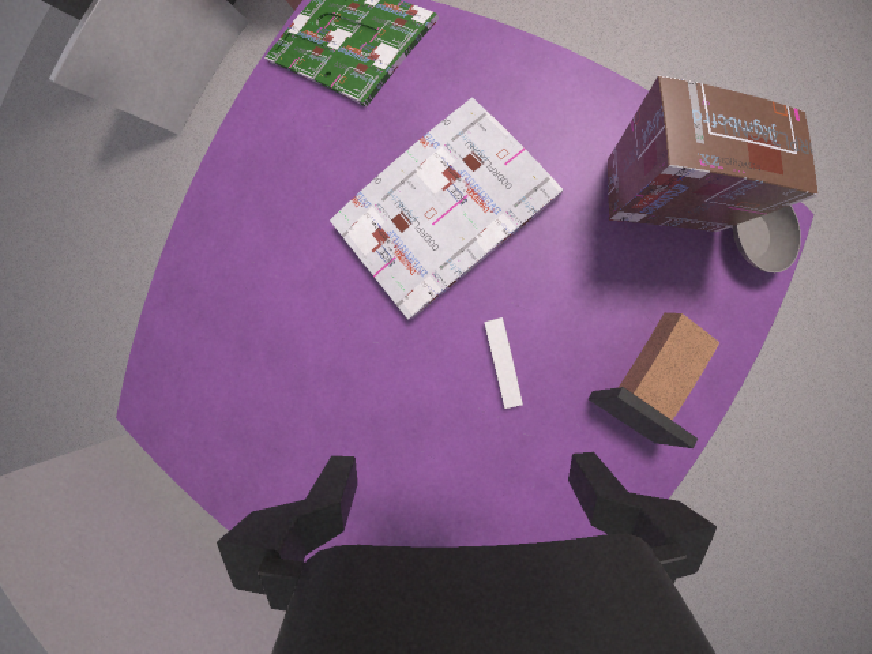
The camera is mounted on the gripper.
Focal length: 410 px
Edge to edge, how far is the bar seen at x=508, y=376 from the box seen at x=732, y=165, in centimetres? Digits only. 15.6
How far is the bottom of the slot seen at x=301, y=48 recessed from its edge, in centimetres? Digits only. 0.4
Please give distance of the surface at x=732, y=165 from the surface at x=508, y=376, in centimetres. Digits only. 28.9
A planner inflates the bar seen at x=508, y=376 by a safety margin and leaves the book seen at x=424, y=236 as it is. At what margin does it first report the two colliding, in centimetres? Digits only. 5.2
